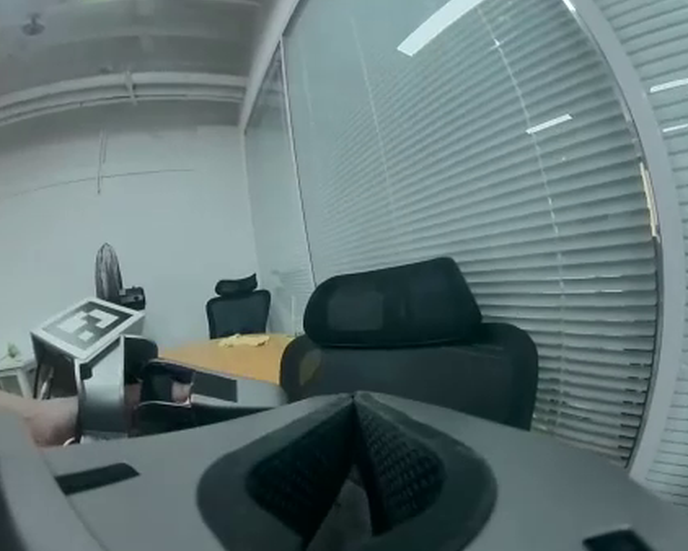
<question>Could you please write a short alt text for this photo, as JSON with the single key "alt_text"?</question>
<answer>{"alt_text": "Wide-angle view from a gripper in an office with black chairs, a wooden table and glass-walled blinds"}</answer>
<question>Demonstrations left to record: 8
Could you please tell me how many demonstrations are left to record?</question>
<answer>There are 8 demonstrations left to record.</answer>
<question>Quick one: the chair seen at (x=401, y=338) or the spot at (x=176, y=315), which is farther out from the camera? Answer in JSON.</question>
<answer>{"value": "spot at (x=176, y=315)"}</answer>
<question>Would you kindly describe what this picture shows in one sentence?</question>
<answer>A gripper's fingers are in the foreground of an office with black headrest chairs, a wooden table, a hand beside a device with a black-and-white marker, and blinds behind glass.</answer>
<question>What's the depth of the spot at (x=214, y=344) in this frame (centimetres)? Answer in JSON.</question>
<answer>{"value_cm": 114}</answer>
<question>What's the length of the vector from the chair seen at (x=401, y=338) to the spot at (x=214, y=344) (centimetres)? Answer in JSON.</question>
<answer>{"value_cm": 104}</answer>
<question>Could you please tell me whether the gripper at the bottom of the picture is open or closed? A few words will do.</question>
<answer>Closed, with its tips together</answer>
